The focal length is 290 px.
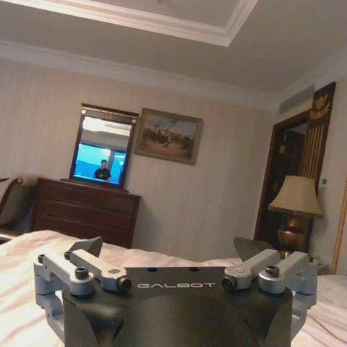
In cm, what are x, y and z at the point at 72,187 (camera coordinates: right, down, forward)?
(-109.6, 15.4, 303.4)

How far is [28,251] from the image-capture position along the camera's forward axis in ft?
4.056

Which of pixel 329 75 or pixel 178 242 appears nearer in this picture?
pixel 329 75

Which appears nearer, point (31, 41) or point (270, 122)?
point (31, 41)

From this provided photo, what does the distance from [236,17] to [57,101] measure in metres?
2.275

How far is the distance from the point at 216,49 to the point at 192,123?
3.331 ft

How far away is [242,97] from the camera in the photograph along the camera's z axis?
382.2 centimetres

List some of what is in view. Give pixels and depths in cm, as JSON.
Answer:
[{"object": "dresser", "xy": [85, 211], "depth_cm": 303.5}]

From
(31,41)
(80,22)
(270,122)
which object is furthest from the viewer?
(270,122)

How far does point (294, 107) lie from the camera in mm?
3387

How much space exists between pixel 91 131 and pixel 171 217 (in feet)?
4.828

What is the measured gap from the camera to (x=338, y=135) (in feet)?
8.276

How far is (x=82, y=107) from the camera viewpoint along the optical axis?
3.482 m

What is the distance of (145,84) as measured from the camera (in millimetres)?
3666

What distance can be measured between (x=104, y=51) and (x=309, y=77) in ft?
7.534

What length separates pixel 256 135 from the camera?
382.8cm

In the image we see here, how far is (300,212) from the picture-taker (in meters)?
2.354

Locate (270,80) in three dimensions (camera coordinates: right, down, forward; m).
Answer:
(1.129, -1.084, 3.432)
